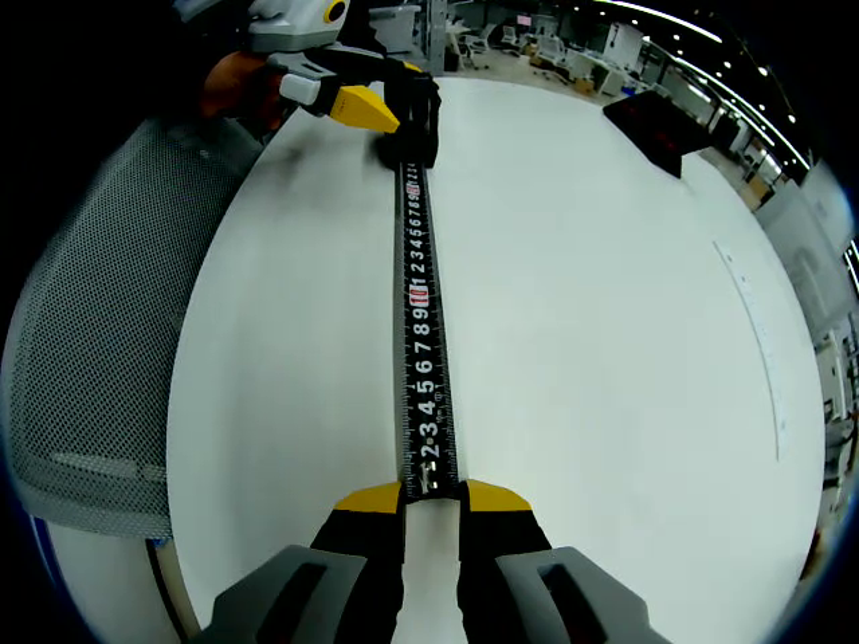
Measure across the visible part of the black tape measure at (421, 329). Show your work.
True size ≈ 2.4 cm
Edges: (397, 332), (444, 328)
Size in the image = √((444 − 397)² + (332 − 328)²) = 47 px
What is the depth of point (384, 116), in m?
0.130
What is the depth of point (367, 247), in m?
0.175
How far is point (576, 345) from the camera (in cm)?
15.4
